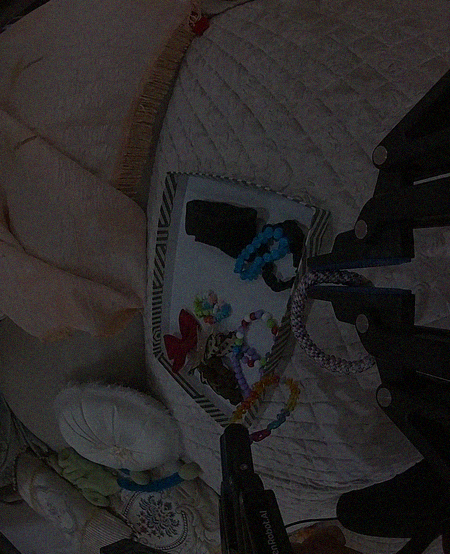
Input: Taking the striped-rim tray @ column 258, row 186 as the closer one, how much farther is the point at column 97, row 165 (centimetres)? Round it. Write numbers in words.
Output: Twelve centimetres
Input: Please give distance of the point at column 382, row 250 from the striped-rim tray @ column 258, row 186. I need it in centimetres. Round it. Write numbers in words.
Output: Fifteen centimetres
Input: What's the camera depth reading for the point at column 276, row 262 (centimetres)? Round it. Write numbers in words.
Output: Twenty-four centimetres
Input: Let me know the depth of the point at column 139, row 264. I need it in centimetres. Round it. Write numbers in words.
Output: Forty-five centimetres
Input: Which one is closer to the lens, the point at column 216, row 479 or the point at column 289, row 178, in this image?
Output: The point at column 289, row 178
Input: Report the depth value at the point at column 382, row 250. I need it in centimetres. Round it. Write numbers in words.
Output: Six centimetres
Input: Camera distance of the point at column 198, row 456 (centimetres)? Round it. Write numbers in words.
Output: Fifty-one centimetres
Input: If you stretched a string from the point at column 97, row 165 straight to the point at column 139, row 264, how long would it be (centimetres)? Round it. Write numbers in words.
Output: Twenty-one centimetres
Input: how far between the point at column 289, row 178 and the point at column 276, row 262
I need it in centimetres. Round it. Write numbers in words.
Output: Nine centimetres
